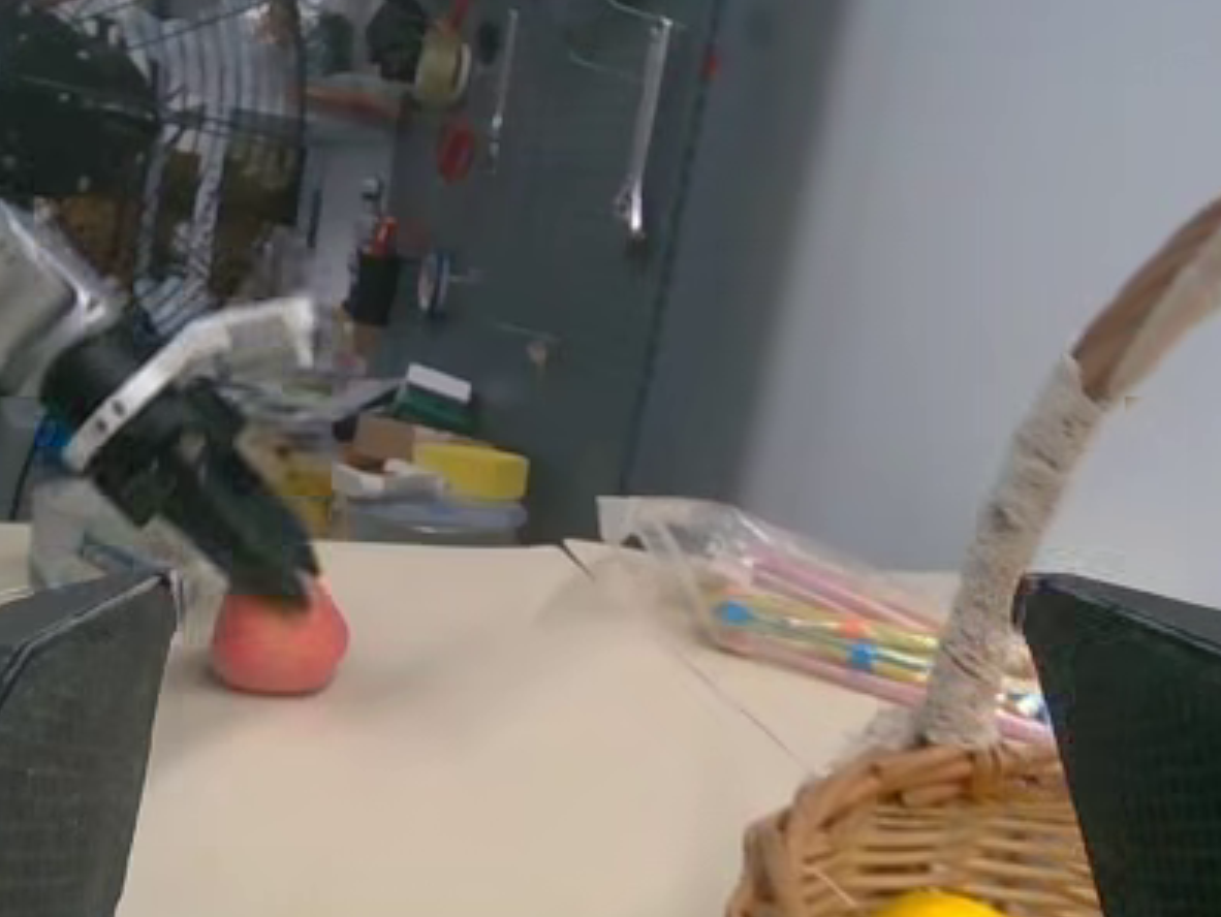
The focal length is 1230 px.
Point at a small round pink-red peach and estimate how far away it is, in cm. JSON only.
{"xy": [271, 645], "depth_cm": 48.7}
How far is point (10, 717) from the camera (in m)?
0.070
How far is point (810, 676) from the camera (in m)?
0.661
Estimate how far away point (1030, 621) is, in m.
0.101
